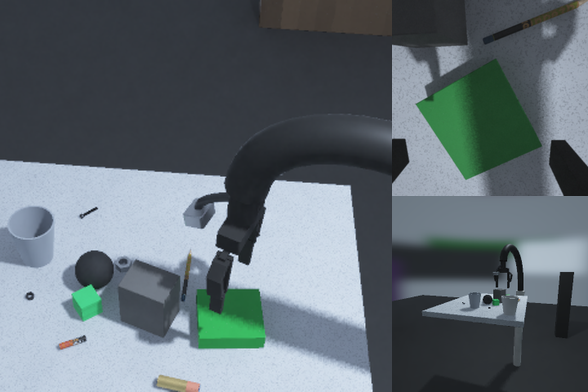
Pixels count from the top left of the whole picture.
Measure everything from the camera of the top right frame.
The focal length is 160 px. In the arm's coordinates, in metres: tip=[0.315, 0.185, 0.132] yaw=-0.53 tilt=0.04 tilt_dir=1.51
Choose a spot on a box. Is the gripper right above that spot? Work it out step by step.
Box: pixel (480, 121)
Spot straight below the gripper: (485, 119)
Gap right in the picture ~ -0.005 m
Gap up in the picture ~ -0.002 m
Picture right, in the arm's axes = (cos(yaw), sin(yaw)) = (cos(-0.53), sin(-0.53)) = (0.863, -0.506)
Picture up, in the arm's axes = (-sin(yaw), cos(yaw)) = (0.506, 0.863)
Move = gap right * picture right + gap up * picture up = -0.005 * (0.863, -0.506) + (-0.002) * (0.506, 0.863) = (-0.005, 0.001) m
New position = tip + move = (0.315, 0.185) + (-0.005, 0.001) = (0.310, 0.186) m
Length of the move = sqrt((-0.005)**2 + 0.001**2) = 0.005 m
Lined up (within 0.02 m)? 0.005 < 0.02, so yes
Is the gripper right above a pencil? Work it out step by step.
Pencil: pixel (533, 21)
Spot straight below the gripper: (485, 119)
Gap right in the picture ~ 0.051 m
Gap up in the picture ~ 0.101 m
Picture right, in the arm's axes = (cos(yaw), sin(yaw)) = (cos(-0.53), sin(-0.53)) = (0.863, -0.506)
Picture up, in the arm's axes = (-sin(yaw), cos(yaw)) = (0.506, 0.863)
Move = gap right * picture right + gap up * picture up = 0.051 * (0.863, -0.506) + 0.101 * (0.506, 0.863) = (0.095, 0.061) m
New position = tip + move = (0.315, 0.185) + (0.095, 0.061) = (0.410, 0.246) m
Length of the move = sqrt(0.095**2 + 0.061**2) = 0.113 m
Lined up (within 0.02 m)? 0.113 >= 0.02, so no
